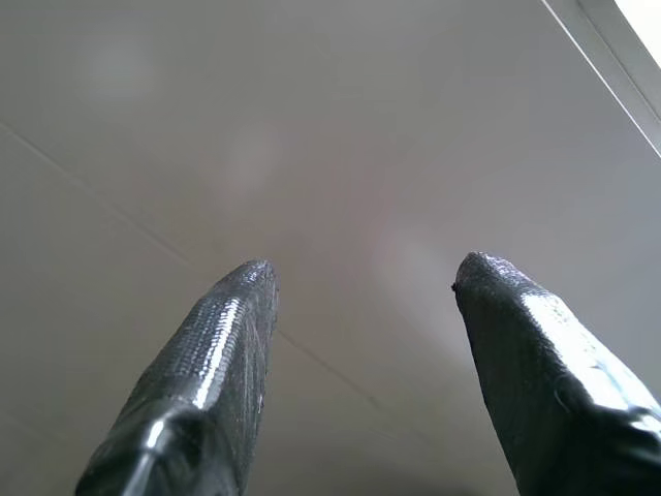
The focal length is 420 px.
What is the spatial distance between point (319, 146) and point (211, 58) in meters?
0.073

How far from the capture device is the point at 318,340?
292 millimetres

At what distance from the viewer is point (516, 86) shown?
21.9cm

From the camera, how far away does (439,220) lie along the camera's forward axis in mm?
251

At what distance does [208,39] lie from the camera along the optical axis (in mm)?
215

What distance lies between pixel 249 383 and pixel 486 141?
0.666 ft

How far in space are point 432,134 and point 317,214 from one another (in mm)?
80

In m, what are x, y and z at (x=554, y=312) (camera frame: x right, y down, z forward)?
(0.037, 0.011, 0.068)

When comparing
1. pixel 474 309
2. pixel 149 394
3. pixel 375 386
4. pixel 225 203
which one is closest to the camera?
pixel 149 394

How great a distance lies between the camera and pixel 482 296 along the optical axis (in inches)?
3.37

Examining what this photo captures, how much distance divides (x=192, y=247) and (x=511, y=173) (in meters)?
0.198

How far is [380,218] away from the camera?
0.252 m

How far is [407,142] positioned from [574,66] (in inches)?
3.63

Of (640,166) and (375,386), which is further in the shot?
(375,386)

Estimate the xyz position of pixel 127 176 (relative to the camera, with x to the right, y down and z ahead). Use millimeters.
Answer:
(-121, -40, 250)

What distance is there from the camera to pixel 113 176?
25.0cm

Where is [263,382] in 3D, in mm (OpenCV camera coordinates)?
(-14, 29, 88)

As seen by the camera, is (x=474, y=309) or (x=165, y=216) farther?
(x=165, y=216)

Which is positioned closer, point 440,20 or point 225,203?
point 440,20

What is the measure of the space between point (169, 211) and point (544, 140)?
0.222 meters

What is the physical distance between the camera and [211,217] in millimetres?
258

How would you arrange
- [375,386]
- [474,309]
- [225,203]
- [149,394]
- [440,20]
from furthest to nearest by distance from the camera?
[375,386] > [225,203] > [440,20] > [474,309] > [149,394]

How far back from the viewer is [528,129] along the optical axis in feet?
0.746
